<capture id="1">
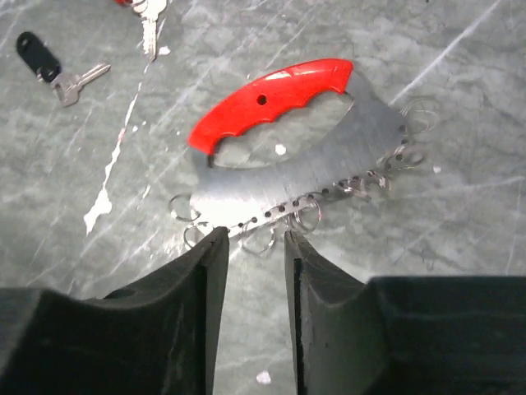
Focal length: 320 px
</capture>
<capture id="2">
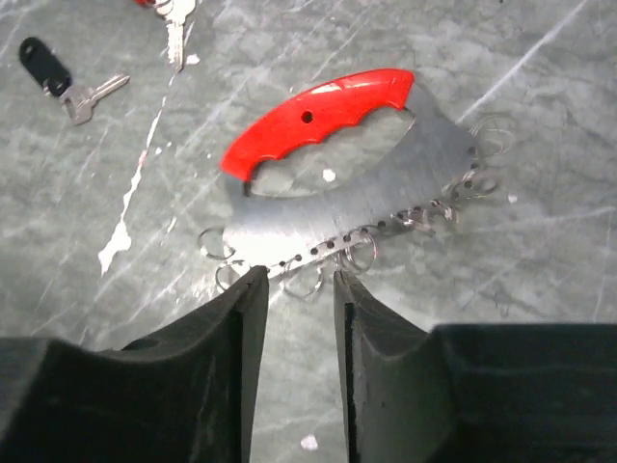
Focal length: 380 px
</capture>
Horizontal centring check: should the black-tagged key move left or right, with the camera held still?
right
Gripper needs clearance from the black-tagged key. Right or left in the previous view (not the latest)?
right
